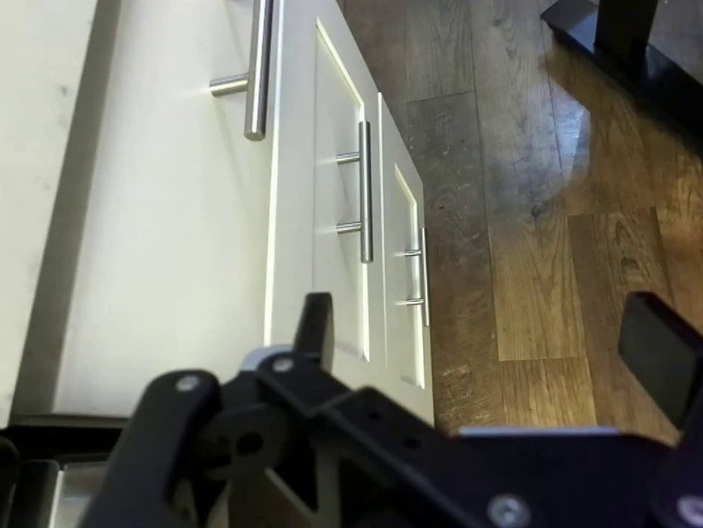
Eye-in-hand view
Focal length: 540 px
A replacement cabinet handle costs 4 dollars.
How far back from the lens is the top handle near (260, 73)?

0.311 m

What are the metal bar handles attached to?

The white cabinet fronts

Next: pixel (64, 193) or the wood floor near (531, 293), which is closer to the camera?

pixel (64, 193)

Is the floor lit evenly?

No, part of the floor is brighter and warmer while other parts are in shadow.

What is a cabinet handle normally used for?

It is used for pulling a drawer or door open and pushing it closed.

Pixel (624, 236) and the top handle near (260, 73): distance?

0.861 m

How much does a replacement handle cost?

A replacement handle costs 4 dollars.

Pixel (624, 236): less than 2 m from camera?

yep

